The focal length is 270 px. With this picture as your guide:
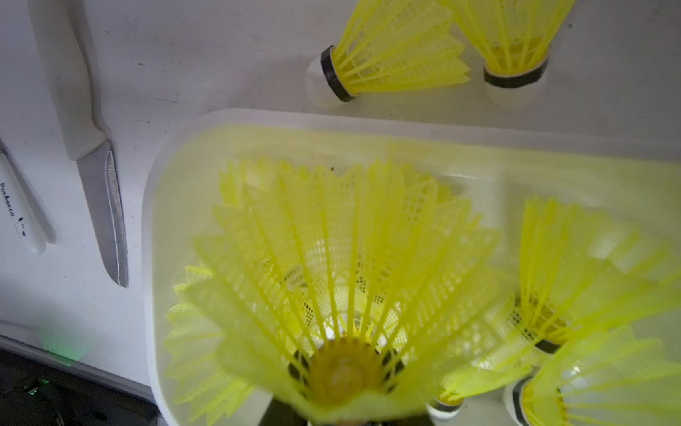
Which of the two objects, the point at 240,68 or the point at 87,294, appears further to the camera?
the point at 87,294

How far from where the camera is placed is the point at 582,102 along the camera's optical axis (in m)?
0.138

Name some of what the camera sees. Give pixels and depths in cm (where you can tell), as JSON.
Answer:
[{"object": "spoon", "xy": [9, 187]}, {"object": "knife", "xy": [93, 178], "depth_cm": 19.4}, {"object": "storage box", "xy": [248, 120]}]

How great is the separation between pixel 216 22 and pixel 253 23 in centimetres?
2.4

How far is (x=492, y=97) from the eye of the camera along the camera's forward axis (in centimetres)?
14.1

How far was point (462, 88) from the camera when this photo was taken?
0.470 ft

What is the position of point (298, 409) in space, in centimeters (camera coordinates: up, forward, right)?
(-4.8, 7.1, -1.1)

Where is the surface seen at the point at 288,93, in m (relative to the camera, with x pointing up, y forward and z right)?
(0.067, 0.162, -0.031)

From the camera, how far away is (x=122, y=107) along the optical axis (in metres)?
0.183

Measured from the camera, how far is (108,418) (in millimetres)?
215

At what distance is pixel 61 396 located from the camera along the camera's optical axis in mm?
216

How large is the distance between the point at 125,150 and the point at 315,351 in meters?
0.195

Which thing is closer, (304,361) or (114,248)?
(304,361)

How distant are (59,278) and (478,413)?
0.318 m

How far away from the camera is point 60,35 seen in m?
0.171

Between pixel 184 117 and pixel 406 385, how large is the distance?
18.9cm

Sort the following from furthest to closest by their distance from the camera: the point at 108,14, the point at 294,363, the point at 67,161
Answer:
the point at 67,161 > the point at 108,14 > the point at 294,363

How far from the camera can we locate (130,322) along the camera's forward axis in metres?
0.212
